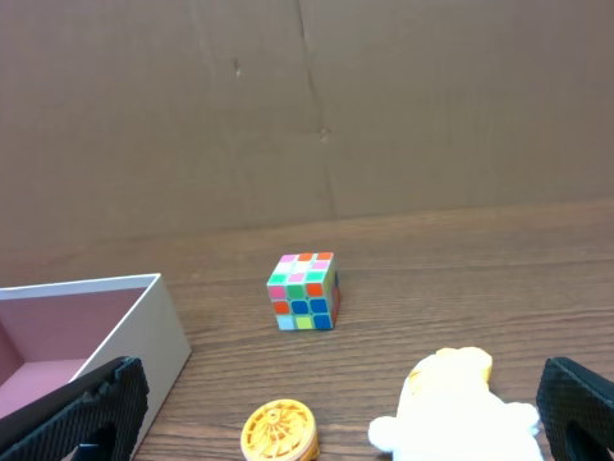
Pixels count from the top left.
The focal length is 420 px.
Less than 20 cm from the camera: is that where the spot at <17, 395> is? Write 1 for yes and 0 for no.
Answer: 0
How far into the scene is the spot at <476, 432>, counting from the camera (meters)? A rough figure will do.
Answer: 0.20 m, roughly.
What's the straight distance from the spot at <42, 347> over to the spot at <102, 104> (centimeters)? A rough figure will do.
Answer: Just about 35 cm.
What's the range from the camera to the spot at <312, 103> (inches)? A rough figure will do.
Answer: I'd say 22 in.
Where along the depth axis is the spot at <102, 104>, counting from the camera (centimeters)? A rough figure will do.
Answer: That's 62 cm.
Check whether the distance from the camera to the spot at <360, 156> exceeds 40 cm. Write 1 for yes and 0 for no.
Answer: 1
